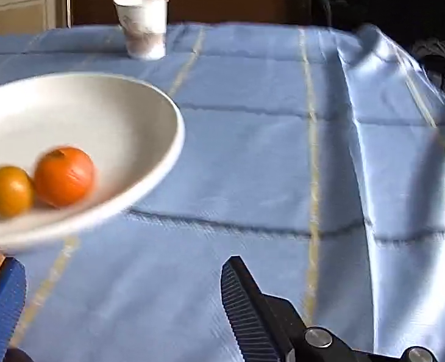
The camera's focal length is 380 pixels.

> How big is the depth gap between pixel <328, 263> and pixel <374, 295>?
3.1 centimetres farther.
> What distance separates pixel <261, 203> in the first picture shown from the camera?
About 28.0 centimetres from the camera.
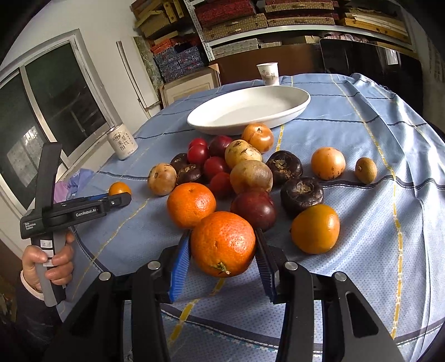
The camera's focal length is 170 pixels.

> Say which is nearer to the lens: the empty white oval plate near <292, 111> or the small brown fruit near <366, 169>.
The nearer one is the small brown fruit.
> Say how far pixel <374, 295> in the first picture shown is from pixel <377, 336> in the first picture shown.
I get 2.7 centimetres.
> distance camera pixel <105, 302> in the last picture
The camera is 4.6 centimetres from pixel <105, 302> in the last picture.
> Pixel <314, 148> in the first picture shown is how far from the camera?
The camera is 33.6 centimetres from pixel <314, 148> in the first picture shown.
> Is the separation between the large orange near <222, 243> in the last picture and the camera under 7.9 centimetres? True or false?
False
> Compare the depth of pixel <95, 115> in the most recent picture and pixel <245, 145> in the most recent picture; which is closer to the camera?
Pixel <245, 145> in the most recent picture is in front.
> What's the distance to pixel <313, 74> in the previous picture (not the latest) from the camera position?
Depth: 47.1 centimetres.
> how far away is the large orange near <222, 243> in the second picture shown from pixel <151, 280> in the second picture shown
roughly 4.9 centimetres
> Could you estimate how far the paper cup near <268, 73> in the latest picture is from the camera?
Estimated at 45.5 centimetres.
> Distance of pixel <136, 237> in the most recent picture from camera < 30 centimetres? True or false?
True
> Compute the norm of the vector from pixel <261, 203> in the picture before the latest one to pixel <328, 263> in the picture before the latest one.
~7.1 centimetres
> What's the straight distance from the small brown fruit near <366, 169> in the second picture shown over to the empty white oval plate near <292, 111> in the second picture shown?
Close to 14.1 centimetres.
